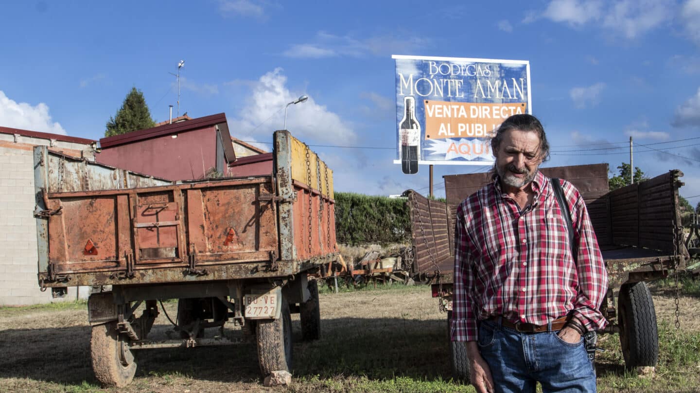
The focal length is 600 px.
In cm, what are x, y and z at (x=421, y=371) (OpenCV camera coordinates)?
(72, 175, 605)

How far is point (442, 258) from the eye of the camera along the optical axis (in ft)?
22.1

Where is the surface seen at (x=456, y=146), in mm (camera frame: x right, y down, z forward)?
(2510, -1189, 14250)

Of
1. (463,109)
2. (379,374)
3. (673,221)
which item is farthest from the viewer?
(463,109)

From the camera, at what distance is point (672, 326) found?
7.71 m

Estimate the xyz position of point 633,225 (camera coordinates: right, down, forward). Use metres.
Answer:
(3.02, 0.31, 6.41)

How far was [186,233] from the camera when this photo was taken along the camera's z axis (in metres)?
5.65

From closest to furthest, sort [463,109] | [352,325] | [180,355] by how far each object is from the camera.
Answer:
[180,355] → [352,325] → [463,109]

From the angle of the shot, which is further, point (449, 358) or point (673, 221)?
point (449, 358)

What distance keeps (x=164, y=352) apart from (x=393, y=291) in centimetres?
810

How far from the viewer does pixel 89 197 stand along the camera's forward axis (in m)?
5.83

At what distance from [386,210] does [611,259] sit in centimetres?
1363

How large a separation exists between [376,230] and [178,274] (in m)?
13.2

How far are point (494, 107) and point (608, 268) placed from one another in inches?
402

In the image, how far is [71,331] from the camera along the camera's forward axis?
10.3 metres

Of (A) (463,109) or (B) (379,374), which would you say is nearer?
(B) (379,374)

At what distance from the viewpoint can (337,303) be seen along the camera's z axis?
43.5 feet

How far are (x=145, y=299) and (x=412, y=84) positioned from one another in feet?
31.3

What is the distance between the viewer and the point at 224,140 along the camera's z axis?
55.4ft

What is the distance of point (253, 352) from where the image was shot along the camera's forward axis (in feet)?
25.6

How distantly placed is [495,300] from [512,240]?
0.24 metres

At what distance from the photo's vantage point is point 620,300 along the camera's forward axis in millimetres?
5684

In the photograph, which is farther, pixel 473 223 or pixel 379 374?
pixel 379 374
